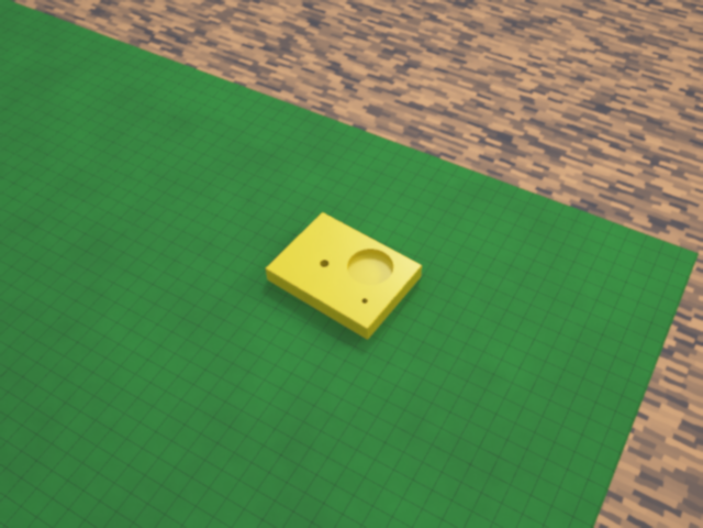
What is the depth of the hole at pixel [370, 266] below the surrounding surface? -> 0.006 m
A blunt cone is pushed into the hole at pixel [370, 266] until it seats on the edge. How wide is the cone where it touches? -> 0.034 m
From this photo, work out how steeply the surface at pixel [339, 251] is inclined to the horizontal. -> 0°
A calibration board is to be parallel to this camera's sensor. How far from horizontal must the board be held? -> 39°
